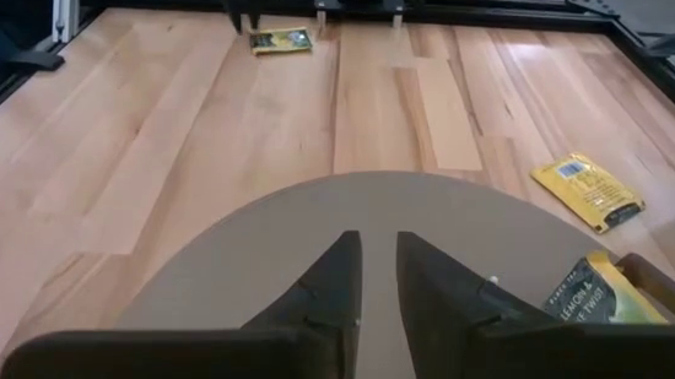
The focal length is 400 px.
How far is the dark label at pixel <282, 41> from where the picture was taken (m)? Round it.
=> approx. 0.51 m
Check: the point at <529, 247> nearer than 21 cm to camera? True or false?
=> false
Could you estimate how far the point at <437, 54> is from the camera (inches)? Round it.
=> approx. 20 in
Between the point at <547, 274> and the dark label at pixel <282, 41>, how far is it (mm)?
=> approx. 405 mm
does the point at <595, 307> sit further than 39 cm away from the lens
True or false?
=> false
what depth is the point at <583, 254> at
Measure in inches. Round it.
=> approx. 12 in
